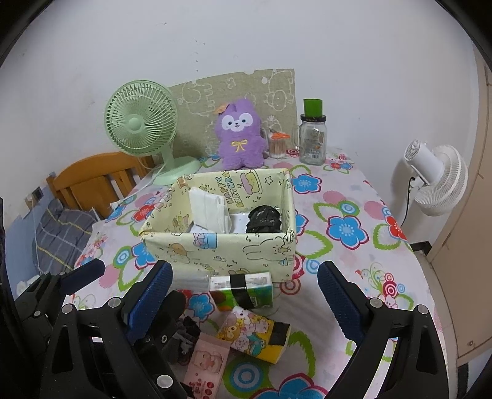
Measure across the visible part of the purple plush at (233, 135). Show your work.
Real span ≈ 12.7 cm
Edge pixels: (218, 138), (261, 131)
Span in pixels = √((261 - 218)² + (138 - 131)²) = 44 px
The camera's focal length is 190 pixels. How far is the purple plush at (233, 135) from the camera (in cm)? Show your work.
Distance from the camera = focal length × real span / span in pixels = 190 × 12.7 / 44 = 54.8 cm
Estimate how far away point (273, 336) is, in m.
0.17
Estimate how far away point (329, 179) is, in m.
0.44
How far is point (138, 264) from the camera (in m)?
0.31
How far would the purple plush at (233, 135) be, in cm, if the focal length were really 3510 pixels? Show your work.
Distance from the camera = focal length × real span / span in pixels = 3510 × 12.7 / 44 = 1013.1 cm
